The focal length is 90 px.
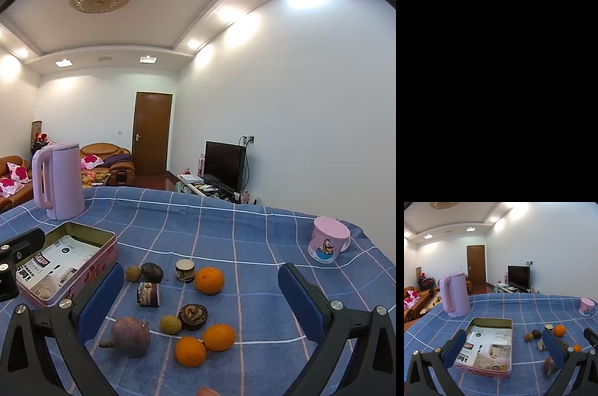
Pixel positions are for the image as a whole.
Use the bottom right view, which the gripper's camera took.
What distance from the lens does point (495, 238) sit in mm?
2926

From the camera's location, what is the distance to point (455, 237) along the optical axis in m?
3.118

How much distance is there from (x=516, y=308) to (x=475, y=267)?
406.8 cm

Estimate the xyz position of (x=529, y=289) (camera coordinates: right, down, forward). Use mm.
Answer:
(570, -190, 1750)

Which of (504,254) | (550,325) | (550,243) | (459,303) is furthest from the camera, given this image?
(504,254)

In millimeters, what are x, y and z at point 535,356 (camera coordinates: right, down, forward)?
(95, 160, 205)

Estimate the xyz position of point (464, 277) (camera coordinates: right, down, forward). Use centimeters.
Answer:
(-18.2, -10.6, 41.7)

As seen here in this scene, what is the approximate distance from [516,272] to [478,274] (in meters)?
2.717

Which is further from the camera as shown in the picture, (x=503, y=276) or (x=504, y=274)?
(x=503, y=276)

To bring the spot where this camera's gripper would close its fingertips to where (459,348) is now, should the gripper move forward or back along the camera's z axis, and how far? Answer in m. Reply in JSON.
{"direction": "back", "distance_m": 0.047}

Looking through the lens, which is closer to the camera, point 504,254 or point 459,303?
point 459,303

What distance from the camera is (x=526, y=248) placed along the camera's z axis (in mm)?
1667

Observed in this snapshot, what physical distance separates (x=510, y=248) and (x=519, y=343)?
245.3 cm

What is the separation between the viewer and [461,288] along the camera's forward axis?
1.324ft

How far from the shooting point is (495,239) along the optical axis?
2912mm

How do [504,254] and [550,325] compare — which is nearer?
[550,325]

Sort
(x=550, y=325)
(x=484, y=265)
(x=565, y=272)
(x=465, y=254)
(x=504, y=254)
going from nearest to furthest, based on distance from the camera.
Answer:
(x=550, y=325), (x=565, y=272), (x=504, y=254), (x=465, y=254), (x=484, y=265)

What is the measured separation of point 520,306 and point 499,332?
0.211 metres

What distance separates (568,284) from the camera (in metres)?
1.040

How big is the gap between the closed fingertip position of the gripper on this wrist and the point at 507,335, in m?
0.190

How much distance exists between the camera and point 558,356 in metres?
0.058

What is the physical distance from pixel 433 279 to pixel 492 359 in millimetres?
4273

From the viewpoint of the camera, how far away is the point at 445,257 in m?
3.237

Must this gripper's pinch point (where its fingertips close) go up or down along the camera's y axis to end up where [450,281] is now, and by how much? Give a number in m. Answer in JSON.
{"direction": "up", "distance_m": 0.120}

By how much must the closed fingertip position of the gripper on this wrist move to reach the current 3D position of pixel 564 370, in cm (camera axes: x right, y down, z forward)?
(4.1, 0.7, -9.1)

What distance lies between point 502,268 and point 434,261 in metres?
3.122

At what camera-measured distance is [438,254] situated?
3.029 metres
